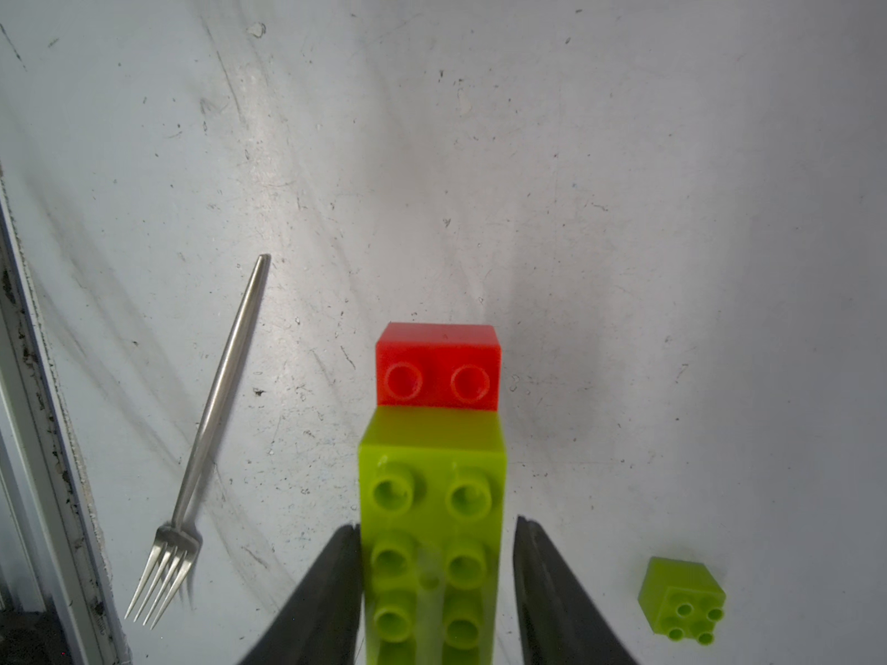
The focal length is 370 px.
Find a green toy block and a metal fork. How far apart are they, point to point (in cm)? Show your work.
Green toy block: at (430, 453), depth ≈ 7.7 cm
Metal fork: at (175, 548), depth ≈ 23.0 cm
Offset across the image ≈ 18.9 cm
Depth offset = 23.0 − 7.7 = 15.3 cm
Straight-line distance = √(offset across the image² + depth offset²) = √(18.9² + 15.3²) = 24.3 cm
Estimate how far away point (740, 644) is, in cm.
23.3
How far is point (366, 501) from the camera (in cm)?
8.0
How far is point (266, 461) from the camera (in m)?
0.214
